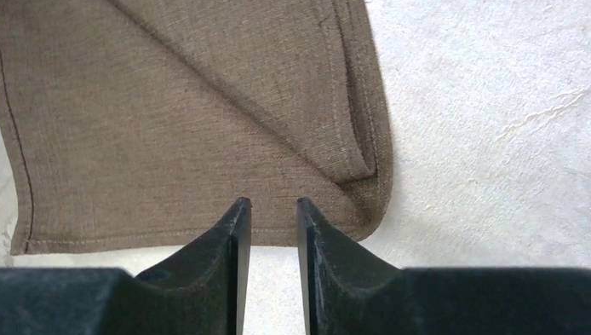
The distance from the camera to pixel (83, 123) minus the distance to pixel (433, 171) comes out to 5 centimetres.
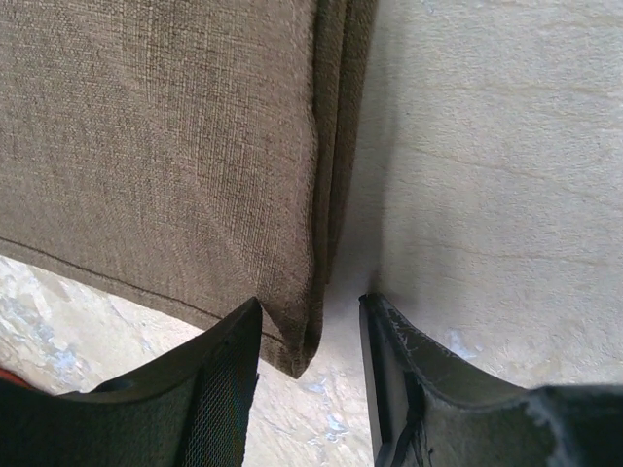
The distance from the camera to pixel (283, 393) minus the distance to pixel (425, 445) comes out to 13 centimetres.
